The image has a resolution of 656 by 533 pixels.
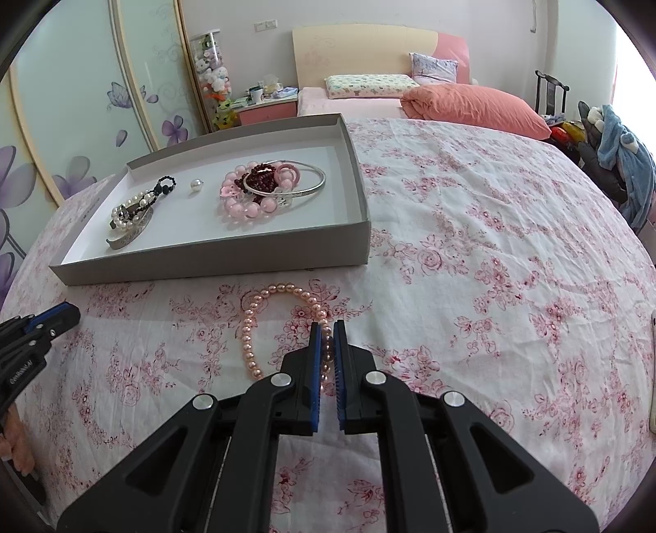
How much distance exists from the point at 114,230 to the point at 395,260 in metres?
0.30

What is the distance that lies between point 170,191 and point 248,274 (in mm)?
184

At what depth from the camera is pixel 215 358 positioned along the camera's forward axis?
12.4 cm

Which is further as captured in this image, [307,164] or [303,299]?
[307,164]

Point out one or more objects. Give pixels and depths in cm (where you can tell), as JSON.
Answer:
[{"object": "tray", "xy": [205, 254], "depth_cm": 14.0}, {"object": "bedspread", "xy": [492, 267], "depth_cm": 14.6}, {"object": "peach pearl strand", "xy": [247, 330]}]

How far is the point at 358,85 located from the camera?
1370 mm

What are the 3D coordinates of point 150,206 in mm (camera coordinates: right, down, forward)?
(-191, -65, 218)

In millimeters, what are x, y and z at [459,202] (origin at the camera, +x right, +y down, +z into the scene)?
(113, -55, 192)

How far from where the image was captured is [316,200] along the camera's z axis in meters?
0.20

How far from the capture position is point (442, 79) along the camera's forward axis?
1.45 meters

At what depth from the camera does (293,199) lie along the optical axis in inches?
8.04

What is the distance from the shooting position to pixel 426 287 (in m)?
0.14

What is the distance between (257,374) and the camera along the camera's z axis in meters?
0.12

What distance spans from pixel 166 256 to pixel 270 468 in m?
0.14

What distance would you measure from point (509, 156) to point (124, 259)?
0.44m

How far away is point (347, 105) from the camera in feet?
4.21

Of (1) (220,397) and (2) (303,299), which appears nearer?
(1) (220,397)

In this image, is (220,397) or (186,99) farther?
(186,99)
